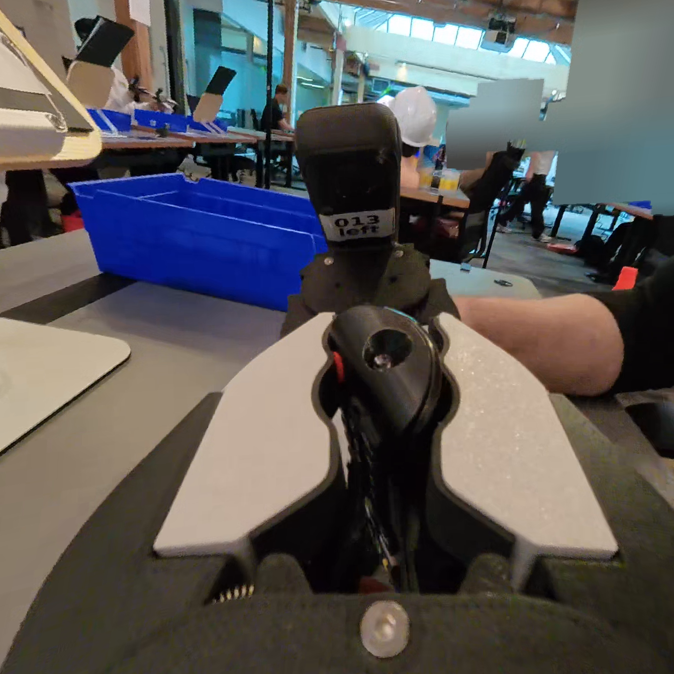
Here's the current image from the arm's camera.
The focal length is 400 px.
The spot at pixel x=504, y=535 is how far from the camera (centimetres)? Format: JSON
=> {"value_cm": 6}
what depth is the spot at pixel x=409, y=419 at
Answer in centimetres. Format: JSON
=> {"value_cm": 9}
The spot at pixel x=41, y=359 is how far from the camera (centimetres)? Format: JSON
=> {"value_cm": 36}
